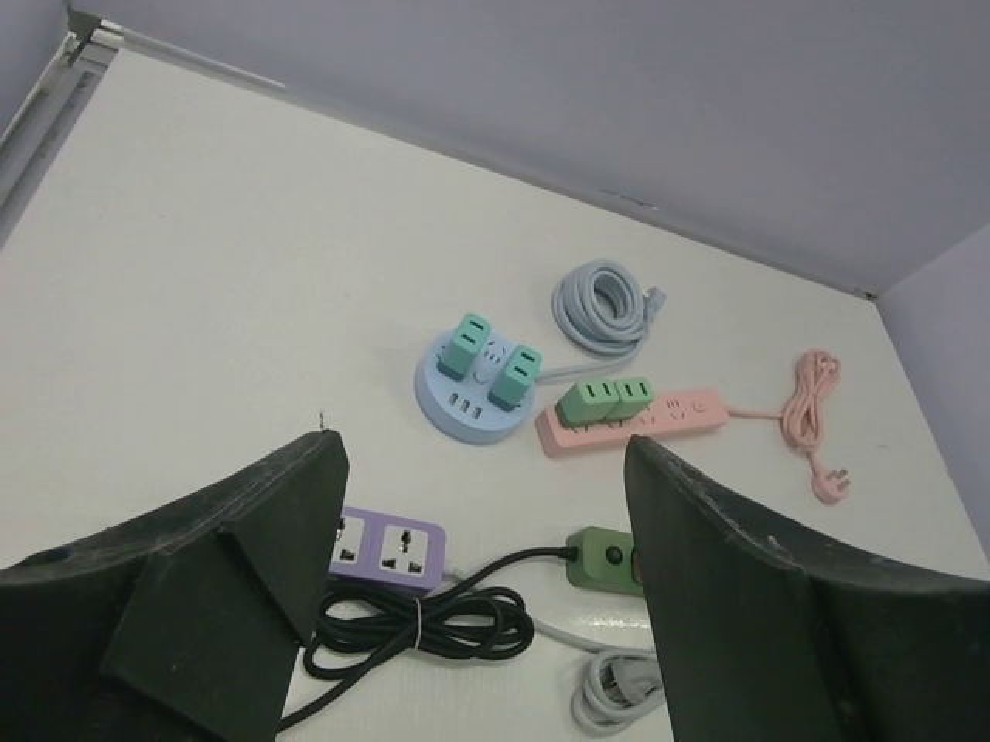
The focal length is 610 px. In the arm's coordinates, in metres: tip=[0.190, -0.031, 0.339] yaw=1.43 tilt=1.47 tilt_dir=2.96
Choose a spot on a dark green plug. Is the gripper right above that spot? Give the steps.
Dark green plug: pixel (607, 565)
Spot straight below the gripper: (300, 641)
Offset right in the image ≈ 0.232 m
Offset up in the image ≈ 0.073 m
Image right, in the arm's axes = (cos(yaw), sin(yaw)) = (cos(1.43), sin(1.43)) = (0.140, 0.990)
Image up, in the arm's axes = (-sin(yaw), cos(yaw)) = (-0.990, 0.140)
Move = offset right * image right + offset up * image up = 0.232 * (0.140, 0.990) + 0.073 * (-0.990, 0.140) = (-0.040, 0.240) m
Goal = tip + move = (0.190, -0.031) + (-0.040, 0.240) = (0.150, 0.209) m
Length of the move = sqrt((-0.040)^2 + 0.240^2) = 0.243 m
Lined up (within 0.02 m)? 0.243 >= 0.02, so no
